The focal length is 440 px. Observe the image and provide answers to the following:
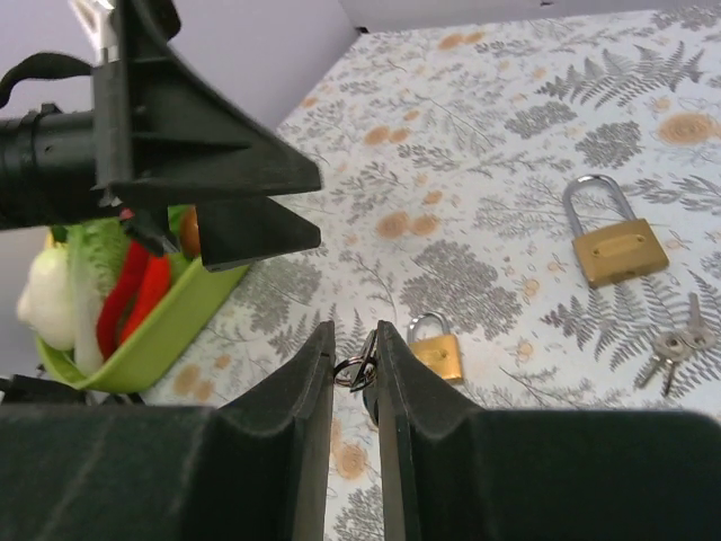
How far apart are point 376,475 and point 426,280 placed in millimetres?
184

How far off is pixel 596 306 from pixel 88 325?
521mm

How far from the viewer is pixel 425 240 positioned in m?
0.466

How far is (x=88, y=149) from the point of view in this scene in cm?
21.0

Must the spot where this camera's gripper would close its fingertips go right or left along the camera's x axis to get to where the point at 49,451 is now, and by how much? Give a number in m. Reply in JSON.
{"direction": "left", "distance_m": 0.022}

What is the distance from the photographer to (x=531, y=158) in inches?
18.12

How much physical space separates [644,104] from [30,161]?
500mm

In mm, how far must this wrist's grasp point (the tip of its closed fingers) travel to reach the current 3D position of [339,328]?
309

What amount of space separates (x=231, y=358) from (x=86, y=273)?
0.597ft

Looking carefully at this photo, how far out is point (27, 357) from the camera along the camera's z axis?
2.247 feet

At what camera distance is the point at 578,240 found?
14.40 inches

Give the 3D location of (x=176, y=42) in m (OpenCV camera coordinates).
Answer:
(-0.287, -0.362, 0.681)

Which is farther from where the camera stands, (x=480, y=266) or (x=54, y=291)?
(x=54, y=291)

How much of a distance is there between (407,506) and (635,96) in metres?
0.512

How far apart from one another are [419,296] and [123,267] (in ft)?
1.046

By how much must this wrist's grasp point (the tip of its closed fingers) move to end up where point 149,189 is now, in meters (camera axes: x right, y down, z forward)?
(-0.082, -0.053, 0.024)

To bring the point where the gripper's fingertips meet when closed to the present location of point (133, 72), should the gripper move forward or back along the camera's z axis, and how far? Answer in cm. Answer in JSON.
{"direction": "forward", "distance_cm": 3.5}

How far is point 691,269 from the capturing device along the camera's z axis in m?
0.324

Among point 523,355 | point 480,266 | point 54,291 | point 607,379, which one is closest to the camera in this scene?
point 607,379

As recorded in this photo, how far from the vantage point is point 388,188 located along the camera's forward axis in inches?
21.41

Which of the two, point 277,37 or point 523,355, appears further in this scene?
point 277,37

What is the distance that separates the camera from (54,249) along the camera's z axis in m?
0.532

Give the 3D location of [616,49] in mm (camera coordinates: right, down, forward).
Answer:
(286, -253, 490)

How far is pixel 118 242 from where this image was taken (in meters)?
0.476

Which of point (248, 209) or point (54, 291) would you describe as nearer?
point (248, 209)

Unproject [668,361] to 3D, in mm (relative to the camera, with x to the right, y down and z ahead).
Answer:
(209, 58, 298)

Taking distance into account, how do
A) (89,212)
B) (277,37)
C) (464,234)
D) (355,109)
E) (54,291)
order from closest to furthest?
(89,212)
(464,234)
(54,291)
(355,109)
(277,37)
